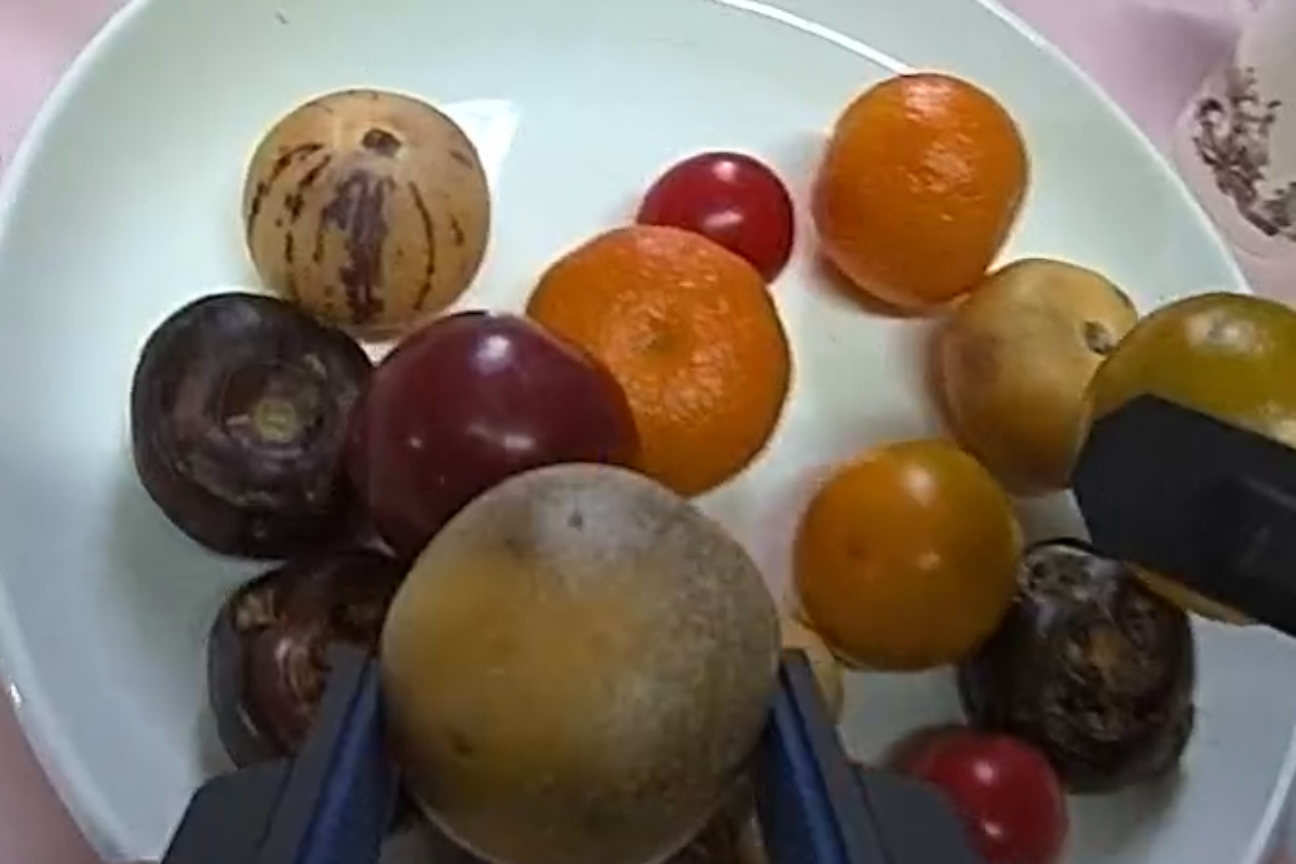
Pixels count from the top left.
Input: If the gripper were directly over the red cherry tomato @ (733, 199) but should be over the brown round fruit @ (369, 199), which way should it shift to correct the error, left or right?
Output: left
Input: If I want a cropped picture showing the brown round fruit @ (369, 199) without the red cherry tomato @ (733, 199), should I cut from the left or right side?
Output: right
